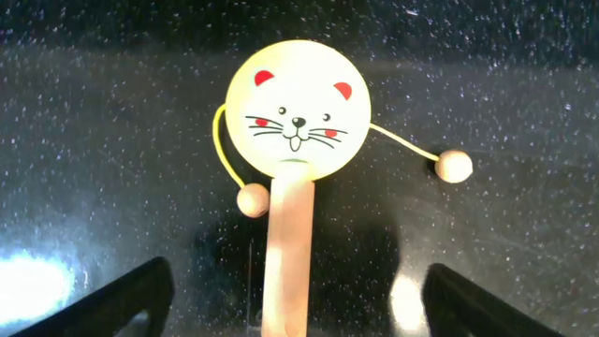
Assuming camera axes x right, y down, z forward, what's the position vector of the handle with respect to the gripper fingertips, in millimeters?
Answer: (-4, -1, 0)
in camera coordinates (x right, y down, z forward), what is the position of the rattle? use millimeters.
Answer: (0, -19, 98)
